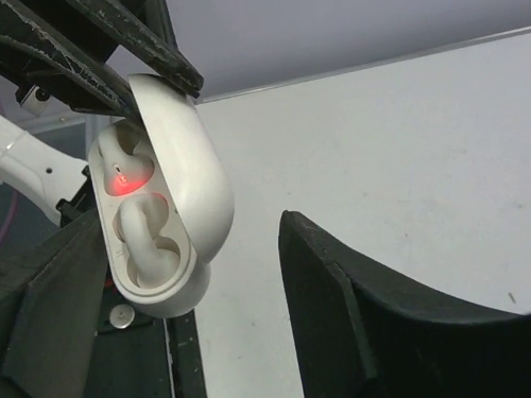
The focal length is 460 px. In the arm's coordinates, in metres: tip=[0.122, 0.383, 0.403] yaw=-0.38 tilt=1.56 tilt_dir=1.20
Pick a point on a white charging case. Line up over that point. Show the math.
White charging case: pixel (188, 180)
Spot straight below the gripper: (193, 221)
Offset right in the picture ≈ 0.006 m
Offset up in the picture ≈ -0.016 m (measured parallel to the ground, though from here the point appears above the landing spot)
Picture right, in the arm's axes = (cos(yaw), sin(yaw)) = (cos(-0.38), sin(-0.38)) = (0.929, -0.371)
Picture up, in the arm's axes = (-sin(yaw), cos(yaw)) = (0.371, 0.929)
Move = offset right × picture right + offset up × picture up = 0.006 × (0.929, -0.371) + (-0.016) × (0.371, 0.929) = (0.000, -0.017) m
Target = tip + move = (0.122, 0.383) + (0.000, -0.017) = (0.122, 0.366) m
Distance to move = √(0.000² + (-0.017)²) = 0.017 m
Lined up before moving (within 0.02 m)? 0.017 < 0.02, so yes
